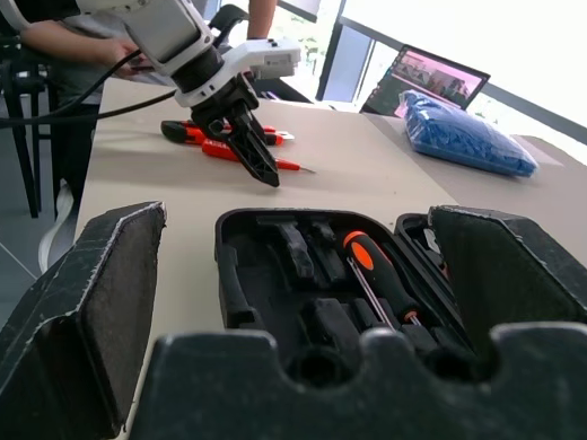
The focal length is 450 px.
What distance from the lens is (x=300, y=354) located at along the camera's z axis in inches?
2.06

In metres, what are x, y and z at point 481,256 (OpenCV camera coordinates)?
(0.034, 0.007, 0.082)

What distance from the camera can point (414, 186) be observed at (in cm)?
53.5

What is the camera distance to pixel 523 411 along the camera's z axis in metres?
0.044

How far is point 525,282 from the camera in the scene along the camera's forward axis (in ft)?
0.231

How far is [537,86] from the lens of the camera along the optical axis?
94.7cm

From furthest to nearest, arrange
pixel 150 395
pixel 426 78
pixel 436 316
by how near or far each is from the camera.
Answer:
1. pixel 426 78
2. pixel 436 316
3. pixel 150 395

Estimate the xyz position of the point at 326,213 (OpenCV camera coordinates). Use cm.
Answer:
(2.6, -0.5, 35.6)

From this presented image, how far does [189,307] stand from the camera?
27.5 centimetres

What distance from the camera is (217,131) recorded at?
16.56 inches

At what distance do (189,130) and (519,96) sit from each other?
0.816 meters

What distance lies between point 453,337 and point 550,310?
221 mm

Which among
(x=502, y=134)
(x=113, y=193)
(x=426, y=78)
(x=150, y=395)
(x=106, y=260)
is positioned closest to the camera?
(x=150, y=395)

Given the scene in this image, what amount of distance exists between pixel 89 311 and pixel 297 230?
10.92 inches

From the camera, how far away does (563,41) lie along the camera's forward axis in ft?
2.968

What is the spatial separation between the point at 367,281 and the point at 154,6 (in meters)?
0.259

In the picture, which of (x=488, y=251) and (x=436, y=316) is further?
(x=436, y=316)

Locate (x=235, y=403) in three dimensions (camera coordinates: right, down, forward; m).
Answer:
(-0.006, 0.018, 0.044)

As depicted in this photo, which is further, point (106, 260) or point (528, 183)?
point (528, 183)

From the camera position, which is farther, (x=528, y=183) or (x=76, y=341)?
(x=528, y=183)

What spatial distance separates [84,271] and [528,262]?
0.066 meters

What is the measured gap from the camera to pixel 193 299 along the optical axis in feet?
0.924
